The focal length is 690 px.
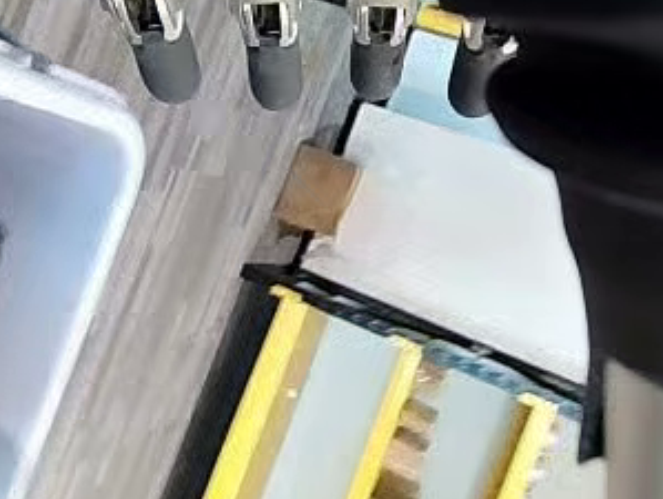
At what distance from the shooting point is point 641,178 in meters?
0.055

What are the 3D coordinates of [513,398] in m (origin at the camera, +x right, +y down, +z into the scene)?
(0.408, 0.335, 1.576)

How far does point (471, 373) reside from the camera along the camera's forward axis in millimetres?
1563

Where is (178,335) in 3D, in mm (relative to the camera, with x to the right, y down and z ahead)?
(-301, 170, 1353)

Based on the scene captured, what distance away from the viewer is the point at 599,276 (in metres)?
0.066

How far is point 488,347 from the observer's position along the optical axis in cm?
173.5

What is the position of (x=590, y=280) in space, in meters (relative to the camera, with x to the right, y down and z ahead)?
(0.025, 0.003, 0.068)

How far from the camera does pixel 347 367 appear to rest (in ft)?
5.628

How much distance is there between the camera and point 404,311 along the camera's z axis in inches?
69.47

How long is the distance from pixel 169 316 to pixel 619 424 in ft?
4.133

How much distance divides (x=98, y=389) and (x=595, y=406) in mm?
1149

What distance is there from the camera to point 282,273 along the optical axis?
1.733 m

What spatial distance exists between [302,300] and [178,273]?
403 mm

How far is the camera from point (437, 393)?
164.3 centimetres

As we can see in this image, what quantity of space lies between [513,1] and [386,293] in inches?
69.47

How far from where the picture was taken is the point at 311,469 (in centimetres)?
169.7
